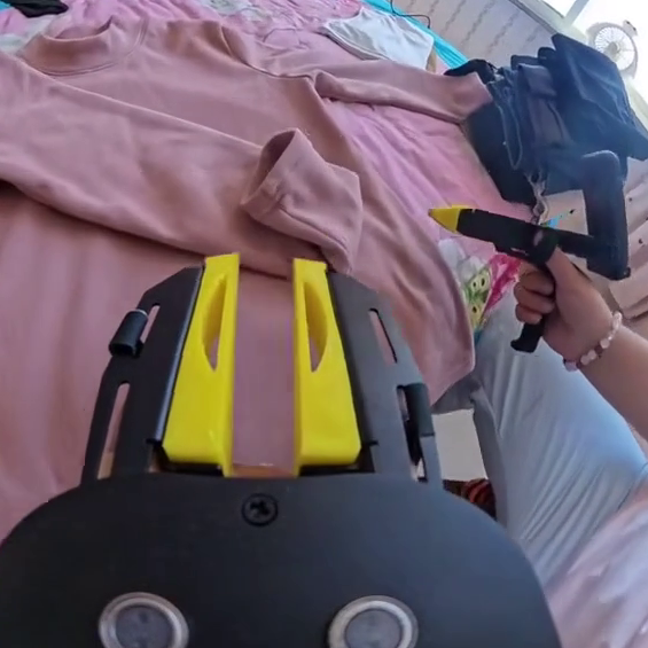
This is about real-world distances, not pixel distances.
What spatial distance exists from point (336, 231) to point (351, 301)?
205mm

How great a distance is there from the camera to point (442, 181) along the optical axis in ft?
1.58

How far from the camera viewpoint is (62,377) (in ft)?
0.61

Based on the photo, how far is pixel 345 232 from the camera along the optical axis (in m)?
0.30

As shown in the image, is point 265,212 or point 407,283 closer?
point 265,212

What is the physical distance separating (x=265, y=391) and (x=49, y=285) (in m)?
0.20

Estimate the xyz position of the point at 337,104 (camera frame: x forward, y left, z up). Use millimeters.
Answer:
(441, -33, 348)

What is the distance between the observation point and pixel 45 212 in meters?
0.20

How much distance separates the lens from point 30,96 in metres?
0.21

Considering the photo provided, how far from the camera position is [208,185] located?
0.927ft

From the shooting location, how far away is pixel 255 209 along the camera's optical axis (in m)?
0.27

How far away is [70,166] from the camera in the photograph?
221 mm

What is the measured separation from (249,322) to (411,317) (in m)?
0.20

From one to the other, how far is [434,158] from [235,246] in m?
0.41

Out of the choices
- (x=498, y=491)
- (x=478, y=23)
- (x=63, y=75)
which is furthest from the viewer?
(x=478, y=23)

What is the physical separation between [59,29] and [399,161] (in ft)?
2.11

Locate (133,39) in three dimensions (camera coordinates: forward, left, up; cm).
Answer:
(29.7, 27.9, 42.1)

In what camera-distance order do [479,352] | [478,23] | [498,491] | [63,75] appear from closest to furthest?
[63,75] < [498,491] < [479,352] < [478,23]

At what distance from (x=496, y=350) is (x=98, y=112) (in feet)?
2.18

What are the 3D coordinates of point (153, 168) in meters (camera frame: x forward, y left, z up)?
(0.262, 0.168, 0.151)

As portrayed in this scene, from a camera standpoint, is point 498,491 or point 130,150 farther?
point 498,491

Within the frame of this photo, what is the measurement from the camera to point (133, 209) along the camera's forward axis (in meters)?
0.24
